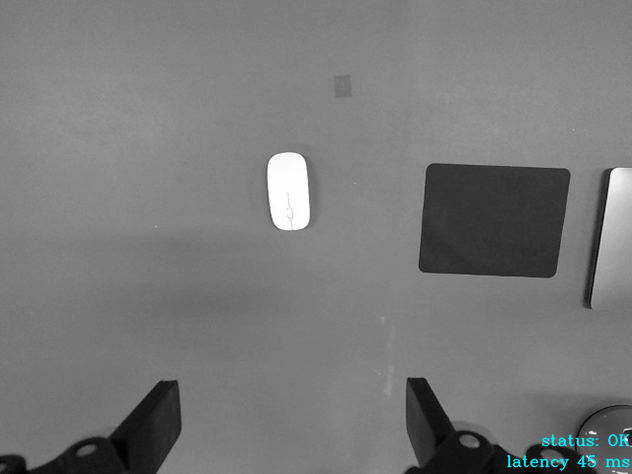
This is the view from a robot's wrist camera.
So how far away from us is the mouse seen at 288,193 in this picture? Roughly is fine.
22 in
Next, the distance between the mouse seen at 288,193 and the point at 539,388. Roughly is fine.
20 in
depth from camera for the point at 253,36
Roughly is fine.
21 in
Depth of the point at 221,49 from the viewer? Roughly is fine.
21 in
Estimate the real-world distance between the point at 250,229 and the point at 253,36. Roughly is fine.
11 in
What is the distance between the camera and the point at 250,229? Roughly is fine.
23 in
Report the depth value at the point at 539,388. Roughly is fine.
24 in
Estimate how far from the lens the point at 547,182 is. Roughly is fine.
22 in
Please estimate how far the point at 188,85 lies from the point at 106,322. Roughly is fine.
16 in
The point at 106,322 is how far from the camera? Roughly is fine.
24 in
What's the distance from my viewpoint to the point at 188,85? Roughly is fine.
21 in
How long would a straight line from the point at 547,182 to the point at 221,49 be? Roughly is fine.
20 in
